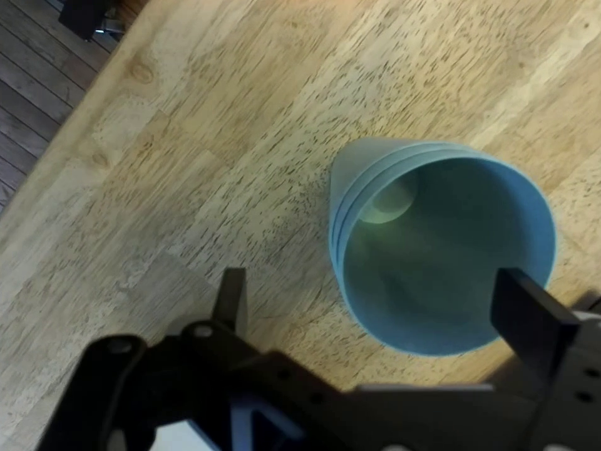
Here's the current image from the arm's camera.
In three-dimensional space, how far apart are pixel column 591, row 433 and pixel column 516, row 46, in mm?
about 300 mm
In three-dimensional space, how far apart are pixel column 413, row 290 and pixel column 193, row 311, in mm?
about 187 mm
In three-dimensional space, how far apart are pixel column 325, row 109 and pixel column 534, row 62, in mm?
about 144 mm
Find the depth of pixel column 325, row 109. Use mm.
about 318 mm
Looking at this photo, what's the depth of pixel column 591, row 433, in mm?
about 75 mm
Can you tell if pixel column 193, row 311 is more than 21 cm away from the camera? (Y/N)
Y
